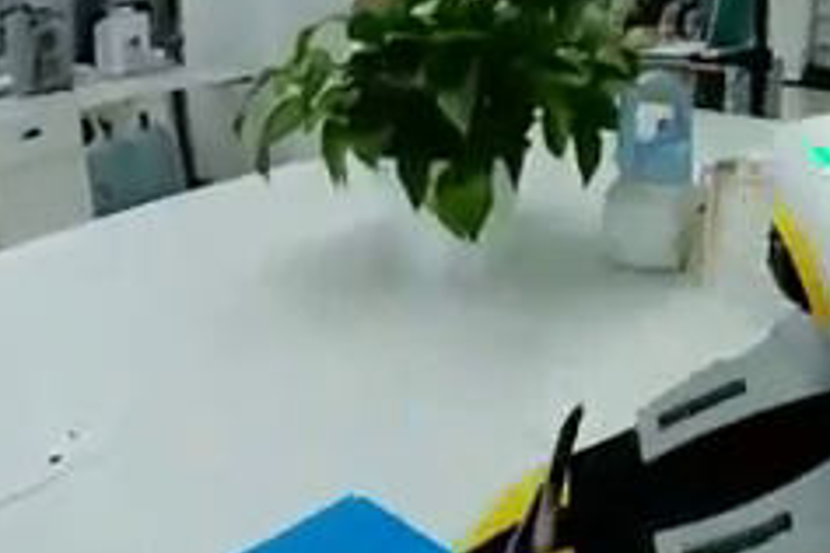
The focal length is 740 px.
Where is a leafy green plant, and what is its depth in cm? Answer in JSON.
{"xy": [439, 82], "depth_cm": 62.2}
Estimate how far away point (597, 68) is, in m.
0.707
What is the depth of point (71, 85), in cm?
274.9
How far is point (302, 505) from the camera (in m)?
0.435
